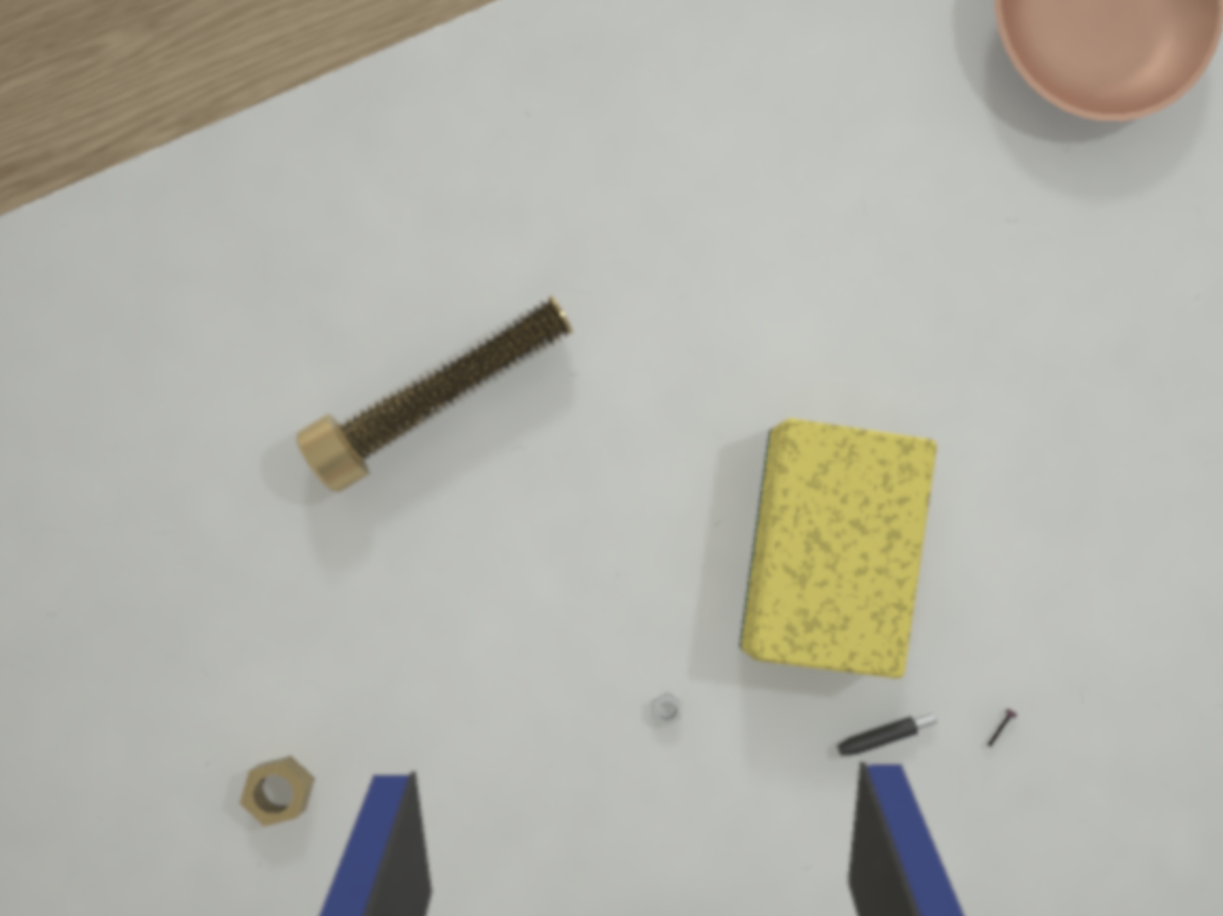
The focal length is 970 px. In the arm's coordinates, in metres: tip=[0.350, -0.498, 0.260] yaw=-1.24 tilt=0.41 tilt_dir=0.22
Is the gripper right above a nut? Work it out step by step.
Nut: at (667, 720)
Spot straight below the gripper: (606, 629)
Gap right in the picture ~ 0.028 m
Gap up in the picture ~ -0.041 m
Picture right, in the arm's axes = (cos(yaw), sin(yaw)) = (cos(-1.24), sin(-1.24)) = (0.325, -0.946)
Picture up, in the arm's axes = (-sin(yaw), cos(yaw)) = (0.946, 0.325)
Move = gap right * picture right + gap up * picture up = 0.028 * (0.325, -0.946) + (-0.041) * (0.946, 0.325) = (-0.030, -0.040) m
Target = tip + move = (0.350, -0.498) + (-0.030, -0.040) = (0.320, -0.538) m
Distance to move = sqrt((-0.030)**2 + (-0.040)**2) = 0.050 m
Lined up (within 0.02 m)? 0.050 >= 0.02, so no
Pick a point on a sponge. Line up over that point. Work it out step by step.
Sponge: at (836, 548)
Spot straight below the gripper: (606, 629)
Gap right in the picture ~ 0.099 m
Gap up in the picture ~ 0.036 m
Picture right, in the arm's axes = (cos(yaw), sin(yaw)) = (cos(-1.24), sin(-1.24)) = (0.325, -0.946)
Picture up, in the arm's axes = (-sin(yaw), cos(yaw)) = (0.946, 0.325)
Move = gap right * picture right + gap up * picture up = 0.099 * (0.325, -0.946) + 0.036 * (0.946, 0.325) = (0.066, -0.082) m
Target = tip + move = (0.350, -0.498) + (0.066, -0.082) = (0.416, -0.580) m
Distance to move = sqrt(0.066**2 + (-0.082)**2) = 0.105 m
Already lined up (within 0.02 m)? 0.105 >= 0.02, so no
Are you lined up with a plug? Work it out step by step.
Plug: at (885, 735)
Spot straight below the gripper: (606, 629)
Gap right in the picture ~ 0.128 m
Gap up in the picture ~ -0.051 m
Picture right, in the arm's axes = (cos(yaw), sin(yaw)) = (cos(-1.24), sin(-1.24)) = (0.325, -0.946)
Picture up, in the arm's axes = (-sin(yaw), cos(yaw)) = (0.946, 0.325)
Move = gap right * picture right + gap up * picture up = 0.128 * (0.325, -0.946) + (-0.051) * (0.946, 0.325) = (-0.007, -0.138) m
Target = tip + move = (0.350, -0.498) + (-0.007, -0.138) = (0.343, -0.636) m
Distance to move = sqrt((-0.007)**2 + (-0.138)**2) = 0.138 m
Lined up (within 0.02 m)? 0.138 >= 0.02, so no
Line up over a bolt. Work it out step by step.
Bolt: at (411, 409)
Spot straight below the gripper: (606, 629)
Gap right in the picture ~ -0.082 m
Gap up in the picture ~ 0.098 m
Picture right, in the arm's axes = (cos(yaw), sin(yaw)) = (cos(-1.24), sin(-1.24)) = (0.325, -0.946)
Picture up, in the arm's axes = (-sin(yaw), cos(yaw)) = (0.946, 0.325)
Move = gap right * picture right + gap up * picture up = -0.082 * (0.325, -0.946) + 0.098 * (0.946, 0.325) = (0.066, 0.109) m
Target = tip + move = (0.350, -0.498) + (0.066, 0.109) = (0.416, -0.389) m
Distance to move = sqrt(0.066**2 + 0.109**2) = 0.127 m
Already lined up (within 0.02 m)? 0.127 >= 0.02, so no
